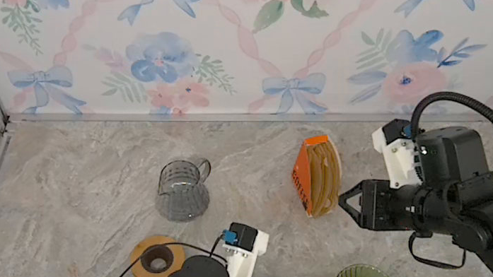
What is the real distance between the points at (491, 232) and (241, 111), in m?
0.81
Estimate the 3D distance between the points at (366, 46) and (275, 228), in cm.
44.6
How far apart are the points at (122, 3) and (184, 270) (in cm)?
67.3
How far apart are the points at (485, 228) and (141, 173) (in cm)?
75.3
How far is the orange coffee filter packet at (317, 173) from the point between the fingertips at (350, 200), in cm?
26.4
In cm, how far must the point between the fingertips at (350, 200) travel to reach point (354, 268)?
11.0
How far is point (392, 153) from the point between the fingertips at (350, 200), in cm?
11.1
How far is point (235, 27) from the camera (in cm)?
110.4
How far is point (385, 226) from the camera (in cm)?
69.0
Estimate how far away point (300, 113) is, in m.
1.29
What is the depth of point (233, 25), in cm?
110.1
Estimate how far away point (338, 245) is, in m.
1.03
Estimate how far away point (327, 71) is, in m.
1.20
